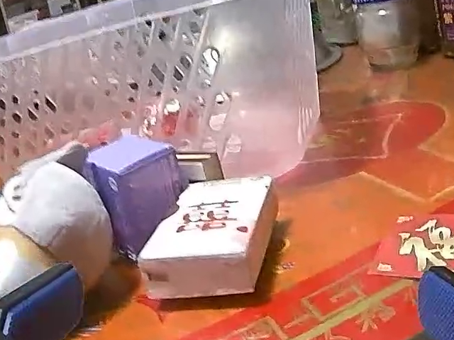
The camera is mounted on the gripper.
Would the white box located at 215,237 turn out too wide for fingers spreading to 4 cm? Reply YES or NO.
Answer: YES.
Toward the white box located at 215,237: must the plush shift left or right in the frame?
Answer: Right.
Toward the red envelope located at 436,246, how far does the white box located at 215,237 need to go in each camera direction: left/right, up/down, forward/back? Measure in centimetres.
Answer: 9.9 cm right / 0.7 cm down / 0.7 cm forward.
